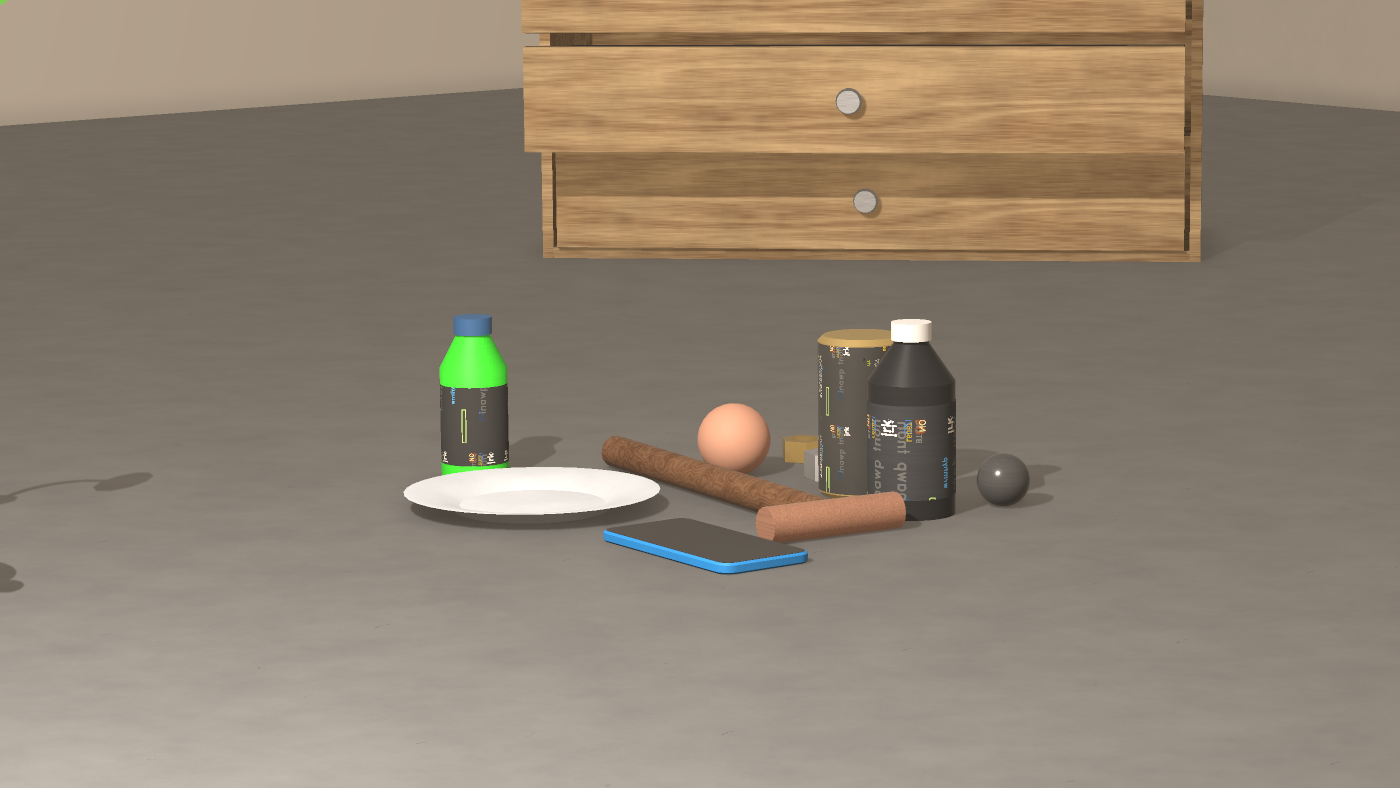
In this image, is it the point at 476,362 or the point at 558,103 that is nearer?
the point at 476,362

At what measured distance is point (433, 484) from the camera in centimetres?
294.4

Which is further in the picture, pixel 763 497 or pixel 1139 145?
pixel 1139 145

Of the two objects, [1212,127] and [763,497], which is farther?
[1212,127]

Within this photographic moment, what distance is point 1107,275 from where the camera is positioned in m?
4.173

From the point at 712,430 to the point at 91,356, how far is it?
890 millimetres

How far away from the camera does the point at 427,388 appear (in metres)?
3.472

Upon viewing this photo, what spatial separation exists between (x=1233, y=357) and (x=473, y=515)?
3.273 ft

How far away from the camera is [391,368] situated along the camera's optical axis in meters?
3.588

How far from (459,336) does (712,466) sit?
229 millimetres

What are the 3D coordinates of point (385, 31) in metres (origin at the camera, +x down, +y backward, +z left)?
(-0.598, -6.432, 0.518)

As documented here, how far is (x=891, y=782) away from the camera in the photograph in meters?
2.127

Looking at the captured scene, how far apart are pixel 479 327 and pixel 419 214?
71.42 inches

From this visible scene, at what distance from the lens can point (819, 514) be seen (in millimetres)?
2777

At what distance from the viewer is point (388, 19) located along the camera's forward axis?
6.433 metres

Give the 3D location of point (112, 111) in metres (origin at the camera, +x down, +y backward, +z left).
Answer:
(-0.444, -6.139, 0.924)

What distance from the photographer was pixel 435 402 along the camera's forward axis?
339.6 cm
